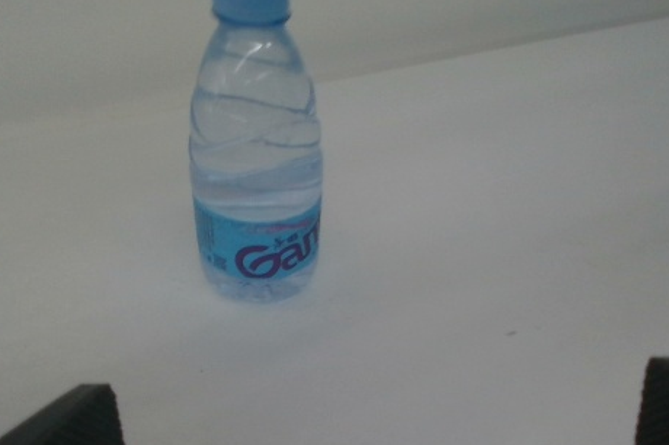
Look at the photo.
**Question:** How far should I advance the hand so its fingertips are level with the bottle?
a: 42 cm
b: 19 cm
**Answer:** b

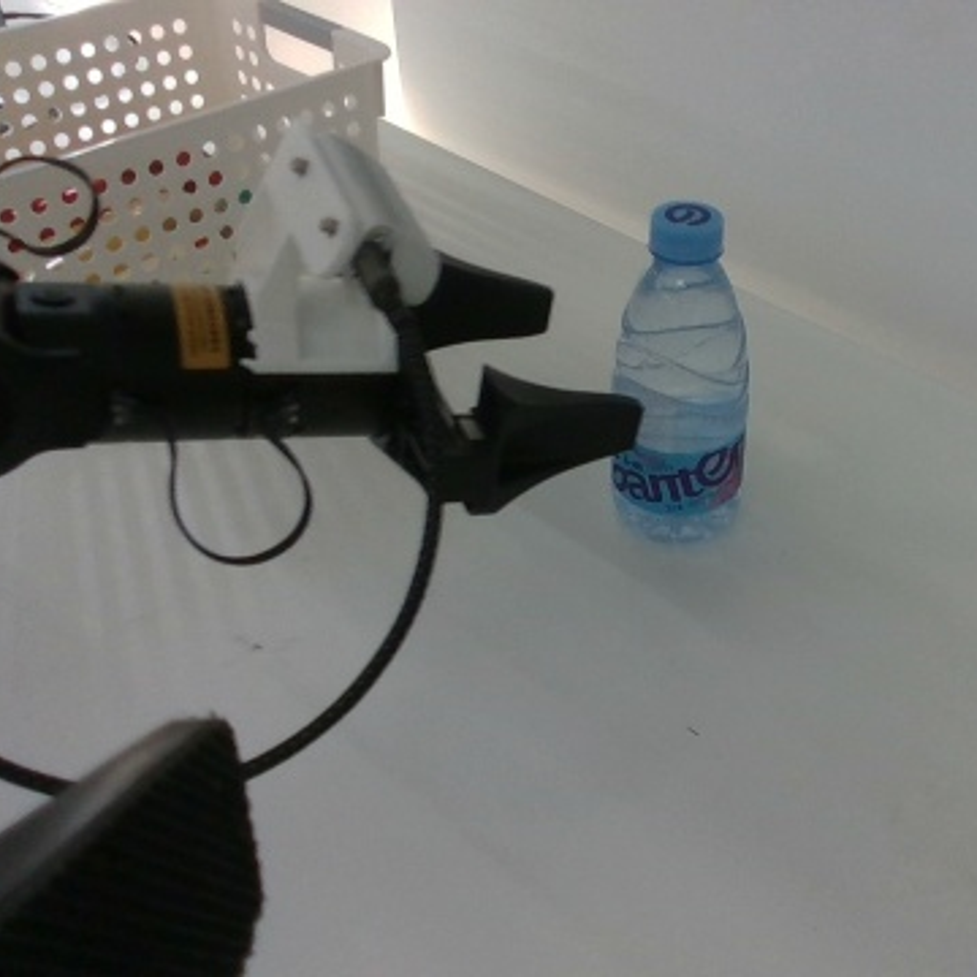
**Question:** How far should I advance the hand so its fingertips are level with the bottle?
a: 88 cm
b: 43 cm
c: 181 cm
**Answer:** b

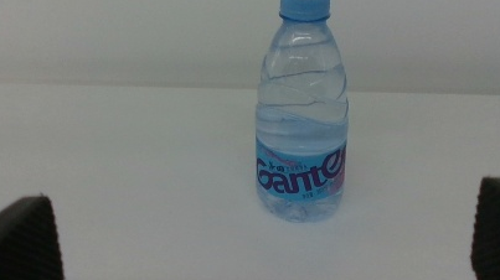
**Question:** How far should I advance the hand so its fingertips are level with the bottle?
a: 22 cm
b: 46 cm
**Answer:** a

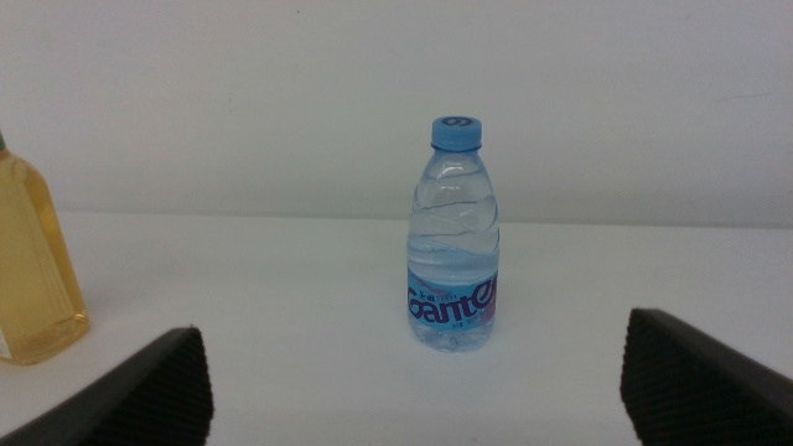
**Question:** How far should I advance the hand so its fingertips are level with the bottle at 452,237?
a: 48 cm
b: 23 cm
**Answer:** b

